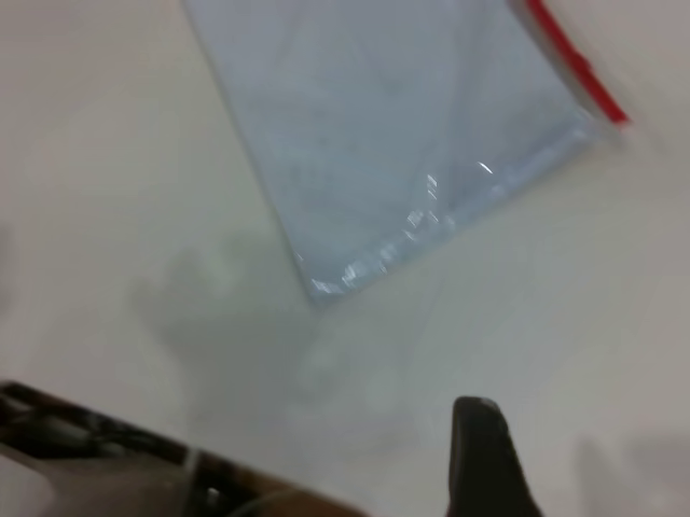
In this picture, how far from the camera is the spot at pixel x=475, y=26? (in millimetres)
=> Approximately 454mm.
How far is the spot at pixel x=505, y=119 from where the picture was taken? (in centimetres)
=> Approximately 43.2cm.
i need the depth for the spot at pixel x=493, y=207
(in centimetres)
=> Approximately 42.4cm.
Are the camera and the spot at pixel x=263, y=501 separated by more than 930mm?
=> Nope.
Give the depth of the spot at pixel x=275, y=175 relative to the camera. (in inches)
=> Approximately 19.0in.
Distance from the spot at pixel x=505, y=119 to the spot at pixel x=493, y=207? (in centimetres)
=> Approximately 6.0cm.
